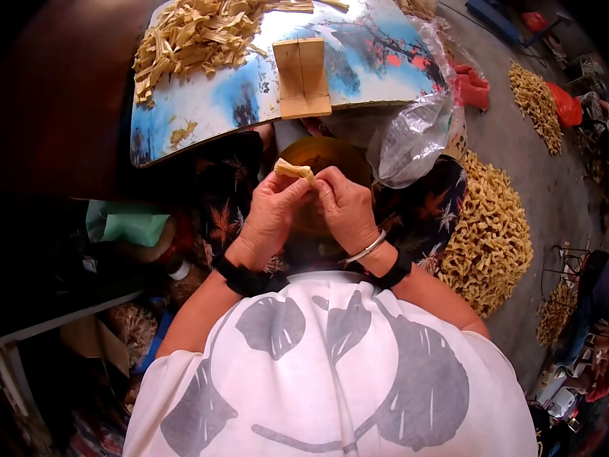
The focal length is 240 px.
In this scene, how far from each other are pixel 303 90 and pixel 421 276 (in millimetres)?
315

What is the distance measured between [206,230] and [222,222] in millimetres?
42

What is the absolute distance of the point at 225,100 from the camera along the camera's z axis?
12.78 inches

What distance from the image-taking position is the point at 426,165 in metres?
0.32

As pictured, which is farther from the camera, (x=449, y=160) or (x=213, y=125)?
(x=449, y=160)

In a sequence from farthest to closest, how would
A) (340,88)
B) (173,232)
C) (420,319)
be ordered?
(173,232) → (340,88) → (420,319)

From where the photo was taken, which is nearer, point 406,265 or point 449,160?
point 406,265

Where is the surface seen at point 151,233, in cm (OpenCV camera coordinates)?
(-46.6, 0.5, 60.7)

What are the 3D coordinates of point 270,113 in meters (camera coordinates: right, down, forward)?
(-0.050, -0.174, 0.322)

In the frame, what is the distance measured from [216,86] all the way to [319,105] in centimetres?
18.0

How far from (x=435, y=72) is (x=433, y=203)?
0.26 meters

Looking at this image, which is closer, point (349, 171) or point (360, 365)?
point (360, 365)

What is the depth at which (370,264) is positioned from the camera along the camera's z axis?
30.2 cm

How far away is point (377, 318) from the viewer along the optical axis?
0.22m

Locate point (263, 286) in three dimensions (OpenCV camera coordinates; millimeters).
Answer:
(-60, 83, 327)

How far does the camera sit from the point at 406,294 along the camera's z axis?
287mm

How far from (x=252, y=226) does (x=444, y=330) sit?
26.2cm

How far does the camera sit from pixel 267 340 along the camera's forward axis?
19.1 cm

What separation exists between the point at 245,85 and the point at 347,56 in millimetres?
181

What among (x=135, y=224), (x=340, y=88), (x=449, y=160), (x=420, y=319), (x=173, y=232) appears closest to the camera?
(x=420, y=319)

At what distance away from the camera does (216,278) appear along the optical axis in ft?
0.95

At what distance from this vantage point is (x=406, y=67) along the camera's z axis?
316 mm

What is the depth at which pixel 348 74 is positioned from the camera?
32.0 centimetres
